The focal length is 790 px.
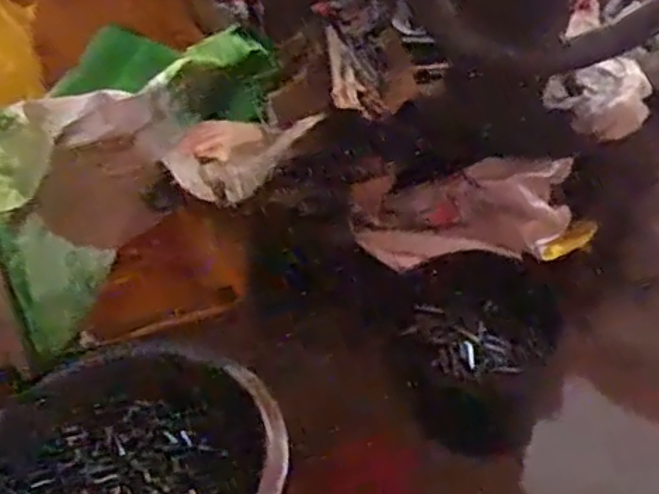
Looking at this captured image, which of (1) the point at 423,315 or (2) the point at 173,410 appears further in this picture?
(1) the point at 423,315

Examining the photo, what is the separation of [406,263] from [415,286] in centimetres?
3.7

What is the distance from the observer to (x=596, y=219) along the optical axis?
1089 mm

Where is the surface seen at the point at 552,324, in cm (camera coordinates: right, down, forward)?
(31.2, 10.9, 111.8)

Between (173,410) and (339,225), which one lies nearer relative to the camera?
(173,410)

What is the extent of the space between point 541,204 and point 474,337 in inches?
8.12

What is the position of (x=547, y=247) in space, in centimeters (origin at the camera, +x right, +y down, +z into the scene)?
(28.8, 0.1, 105.9)

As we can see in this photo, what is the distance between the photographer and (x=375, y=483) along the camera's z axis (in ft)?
3.698

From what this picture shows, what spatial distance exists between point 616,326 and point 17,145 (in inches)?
32.60

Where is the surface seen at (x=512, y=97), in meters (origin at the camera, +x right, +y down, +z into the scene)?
(0.228, -0.187, 0.998)

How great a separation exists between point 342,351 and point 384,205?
0.741ft

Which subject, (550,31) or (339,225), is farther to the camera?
(339,225)

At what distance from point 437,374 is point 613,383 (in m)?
0.255

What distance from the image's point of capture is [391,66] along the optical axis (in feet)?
3.313

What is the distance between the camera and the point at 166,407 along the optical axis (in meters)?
0.992

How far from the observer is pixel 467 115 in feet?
3.335

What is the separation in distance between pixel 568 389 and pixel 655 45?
48.4 cm

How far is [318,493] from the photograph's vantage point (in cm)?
113.4

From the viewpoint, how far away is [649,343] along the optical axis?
113.1 centimetres

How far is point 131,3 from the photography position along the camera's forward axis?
1295 mm

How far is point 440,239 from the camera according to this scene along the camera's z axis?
1.095 metres
